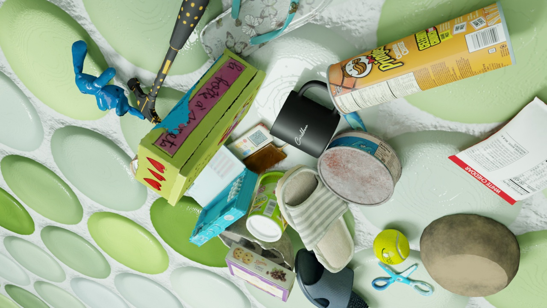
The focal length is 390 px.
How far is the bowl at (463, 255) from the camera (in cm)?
69.1
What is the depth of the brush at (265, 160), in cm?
72.6
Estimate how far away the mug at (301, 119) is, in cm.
61.2
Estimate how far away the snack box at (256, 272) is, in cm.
83.5
